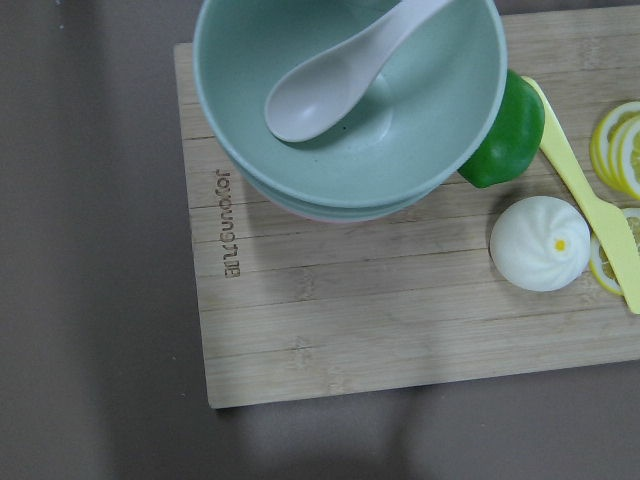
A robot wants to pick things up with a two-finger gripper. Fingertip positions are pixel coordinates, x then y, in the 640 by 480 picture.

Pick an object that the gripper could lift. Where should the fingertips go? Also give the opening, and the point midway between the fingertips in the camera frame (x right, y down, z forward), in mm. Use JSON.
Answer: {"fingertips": [[530, 180], [530, 305]], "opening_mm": 81, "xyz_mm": [136, 3, 299]}

